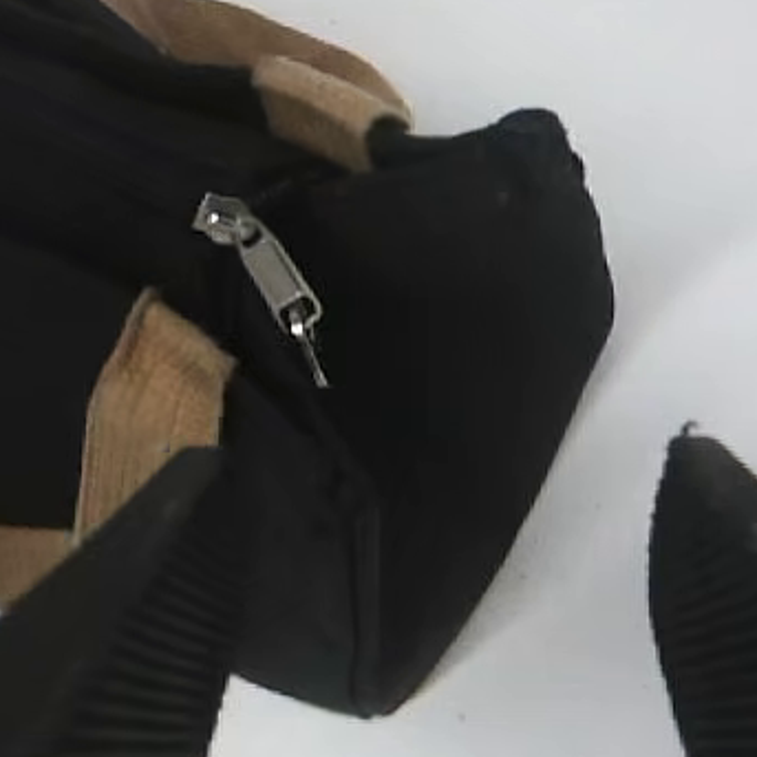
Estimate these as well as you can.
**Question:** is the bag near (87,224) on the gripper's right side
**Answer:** No

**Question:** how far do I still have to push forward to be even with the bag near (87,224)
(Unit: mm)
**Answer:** 199 mm

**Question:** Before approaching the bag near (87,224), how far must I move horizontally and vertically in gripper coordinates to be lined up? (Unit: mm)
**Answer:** Left by 100 mm, down by 35 mm

